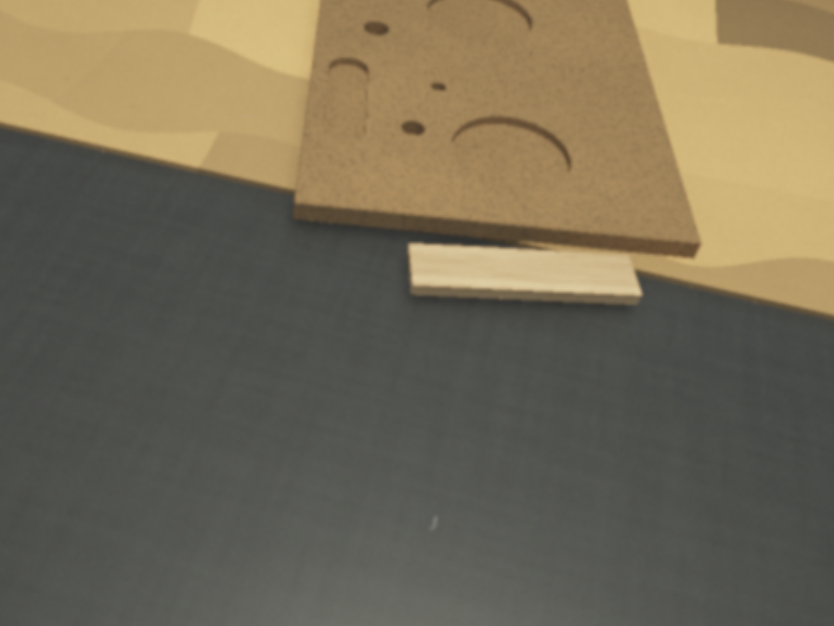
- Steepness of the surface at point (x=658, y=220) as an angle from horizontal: 0°
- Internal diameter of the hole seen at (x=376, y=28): 1.2 cm
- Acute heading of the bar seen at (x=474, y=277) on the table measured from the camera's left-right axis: 4°
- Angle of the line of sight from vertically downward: 44°
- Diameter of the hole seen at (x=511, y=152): 4.8 cm
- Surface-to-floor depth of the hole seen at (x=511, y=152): 0.4 cm
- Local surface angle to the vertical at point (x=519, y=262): 90°
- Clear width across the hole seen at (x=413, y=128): 1.0 cm
